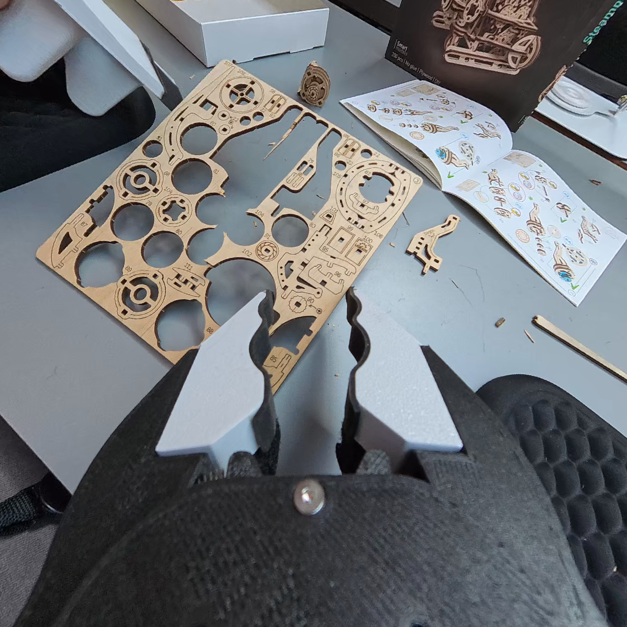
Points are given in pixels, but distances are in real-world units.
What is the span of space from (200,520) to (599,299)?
32.6 centimetres

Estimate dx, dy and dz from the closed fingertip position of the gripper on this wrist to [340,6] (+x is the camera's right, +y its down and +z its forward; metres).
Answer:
(0.045, -0.470, 0.261)

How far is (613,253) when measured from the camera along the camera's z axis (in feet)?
0.842

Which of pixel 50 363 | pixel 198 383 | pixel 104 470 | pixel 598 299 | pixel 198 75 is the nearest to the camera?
pixel 104 470

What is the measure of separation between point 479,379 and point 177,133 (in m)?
0.258

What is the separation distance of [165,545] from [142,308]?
5.53 inches

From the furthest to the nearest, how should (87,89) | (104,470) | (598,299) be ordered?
(598,299), (87,89), (104,470)

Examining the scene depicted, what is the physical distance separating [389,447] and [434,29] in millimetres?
450

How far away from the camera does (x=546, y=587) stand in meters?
0.042

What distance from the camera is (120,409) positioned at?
0.133 meters

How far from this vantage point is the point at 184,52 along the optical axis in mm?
279

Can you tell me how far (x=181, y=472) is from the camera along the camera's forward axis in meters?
0.058

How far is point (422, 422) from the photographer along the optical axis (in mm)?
68

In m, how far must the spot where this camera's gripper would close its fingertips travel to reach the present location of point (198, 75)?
0.277

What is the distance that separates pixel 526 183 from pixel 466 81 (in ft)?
0.512

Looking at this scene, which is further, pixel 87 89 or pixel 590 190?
pixel 590 190

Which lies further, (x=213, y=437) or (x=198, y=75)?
(x=198, y=75)

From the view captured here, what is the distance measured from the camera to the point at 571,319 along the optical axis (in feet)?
0.695

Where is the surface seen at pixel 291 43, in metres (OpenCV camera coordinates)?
(-0.025, -0.316, 0.308)

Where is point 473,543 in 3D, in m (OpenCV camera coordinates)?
(0.027, 0.039, 0.044)

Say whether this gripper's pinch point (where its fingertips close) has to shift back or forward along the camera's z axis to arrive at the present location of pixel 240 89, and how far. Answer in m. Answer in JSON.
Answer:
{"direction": "forward", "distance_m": 0.031}

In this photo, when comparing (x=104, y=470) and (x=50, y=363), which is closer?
(x=104, y=470)

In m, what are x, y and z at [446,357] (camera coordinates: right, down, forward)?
(0.090, 0.030, 0.178)

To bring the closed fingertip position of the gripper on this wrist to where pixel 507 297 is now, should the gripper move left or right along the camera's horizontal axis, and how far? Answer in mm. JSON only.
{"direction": "right", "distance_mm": 157}

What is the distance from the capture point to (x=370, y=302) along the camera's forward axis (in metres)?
0.118

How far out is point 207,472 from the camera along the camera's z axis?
0.062 m

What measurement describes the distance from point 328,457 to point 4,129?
0.287m
